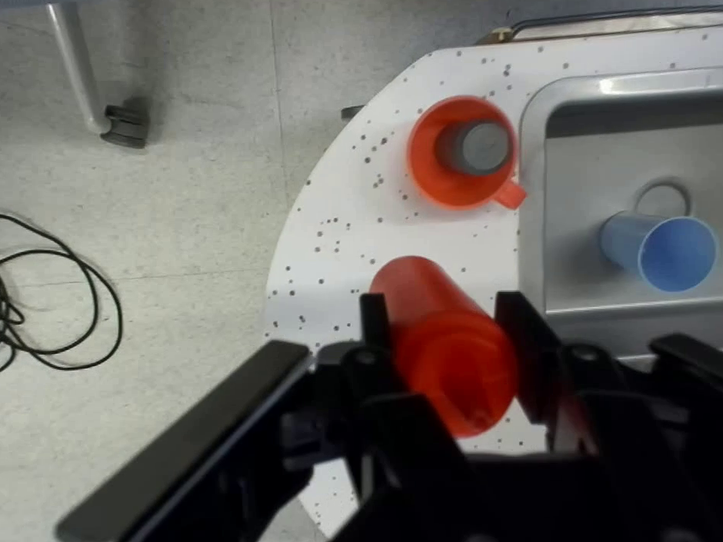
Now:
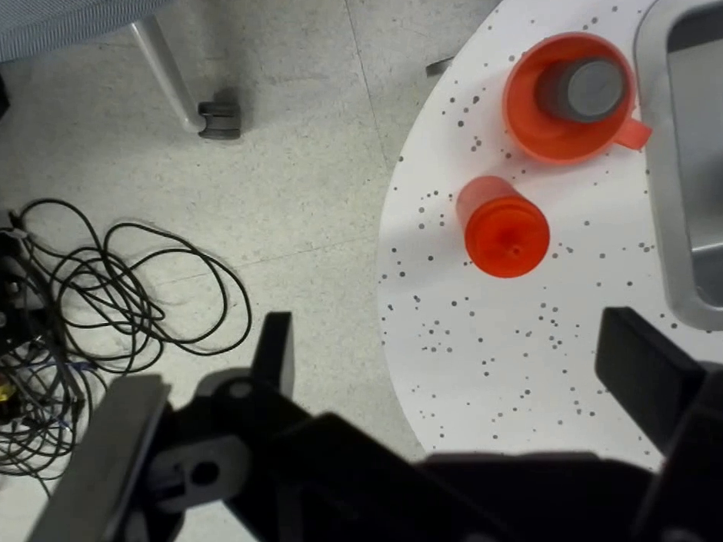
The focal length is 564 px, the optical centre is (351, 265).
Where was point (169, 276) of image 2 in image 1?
[37, 278]
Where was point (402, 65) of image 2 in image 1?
[317, 111]
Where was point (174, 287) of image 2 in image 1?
[41, 291]
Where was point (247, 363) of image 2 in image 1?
[108, 382]
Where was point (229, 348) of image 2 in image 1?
[91, 365]
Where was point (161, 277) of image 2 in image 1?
[28, 279]
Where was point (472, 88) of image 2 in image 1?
[382, 130]
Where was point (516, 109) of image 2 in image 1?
[417, 156]
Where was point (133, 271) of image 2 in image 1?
out of view
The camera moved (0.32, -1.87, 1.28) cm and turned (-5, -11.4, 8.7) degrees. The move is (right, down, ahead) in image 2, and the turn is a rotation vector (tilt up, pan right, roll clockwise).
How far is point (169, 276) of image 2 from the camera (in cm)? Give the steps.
Match in image 1: (37, 278)
Lens distortion: small
Corrected for the turn = (37, 278) rotated by (5, 11.4, -8.7) degrees = (172, 265)
Parallax in y = 265 - 276 = -11 px
Pixels from centre = 265 - 265 = 0 px
Depth = (focal length * move down - pixels from centre * move ahead) / parallax = (564 * (-1.87) - 0 * 1.28) / (-11) = (-1054.68 - 0) / (-11) = -1054.68 / (-11) = 95.9 cm
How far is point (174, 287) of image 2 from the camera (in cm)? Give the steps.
Match in image 1: (41, 291)
Lens distortion: small
Corrected for the turn = (41, 291) rotated by (5, 11.4, -8.7) degrees = (178, 276)
Parallax in y = 276 - 287 = -11 px
Pixels from centre = 276 - 265 = 11 px
Depth = (focal length * move down - pixels from centre * move ahead) / parallax = (564 * (-1.87) - 11 * 1.28) / (-11) = (-1054.68 - 14.08) / (-11) = -1068.76 / (-11) = 97.2 cm
